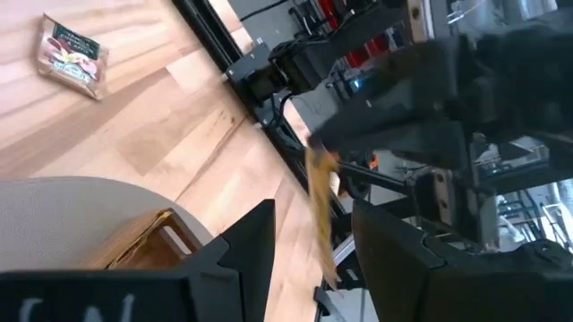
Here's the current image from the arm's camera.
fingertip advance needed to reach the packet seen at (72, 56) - 225 millimetres
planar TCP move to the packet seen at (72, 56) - Left 239 millimetres / up 58 millimetres
